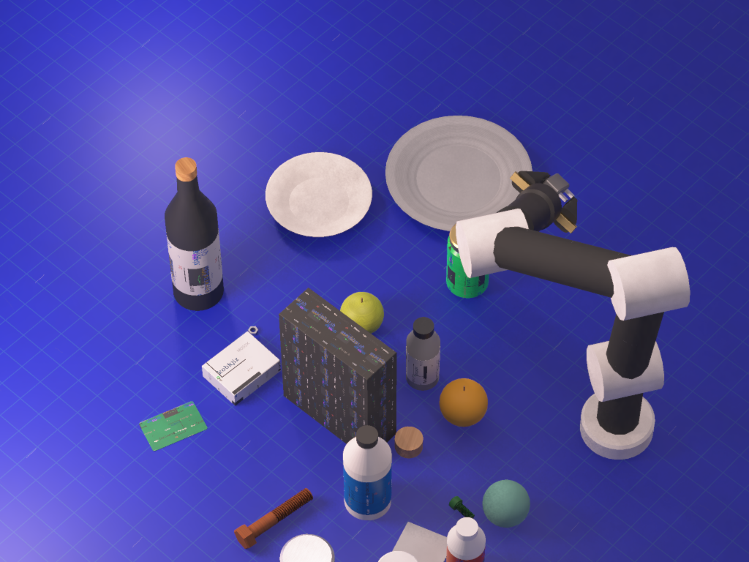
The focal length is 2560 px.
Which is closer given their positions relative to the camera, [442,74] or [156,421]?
[156,421]

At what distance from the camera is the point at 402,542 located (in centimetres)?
357.4

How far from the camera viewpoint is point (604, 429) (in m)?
3.643

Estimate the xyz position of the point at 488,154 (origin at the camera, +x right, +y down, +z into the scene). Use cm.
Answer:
(17.7, -19.6, 397.4)

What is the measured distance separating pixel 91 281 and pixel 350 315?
0.406 m

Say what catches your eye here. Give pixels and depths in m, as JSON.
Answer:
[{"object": "ball", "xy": [506, 503], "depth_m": 3.541}, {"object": "bolt", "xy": [271, 519], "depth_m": 3.572}]

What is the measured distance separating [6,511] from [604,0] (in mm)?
1312

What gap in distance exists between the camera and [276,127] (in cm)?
401.2

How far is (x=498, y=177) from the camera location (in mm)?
3948

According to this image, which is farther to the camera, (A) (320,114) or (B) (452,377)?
(A) (320,114)

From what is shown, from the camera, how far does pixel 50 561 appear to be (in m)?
3.561

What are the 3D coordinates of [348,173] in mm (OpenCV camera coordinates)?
(-40, -165, 3941)

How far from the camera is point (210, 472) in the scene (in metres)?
3.645

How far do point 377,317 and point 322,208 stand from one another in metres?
0.249

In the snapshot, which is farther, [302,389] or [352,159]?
[352,159]

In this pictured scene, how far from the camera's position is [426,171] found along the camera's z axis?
3955 millimetres

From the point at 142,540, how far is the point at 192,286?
1.316 feet

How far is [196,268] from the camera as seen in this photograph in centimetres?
372.2
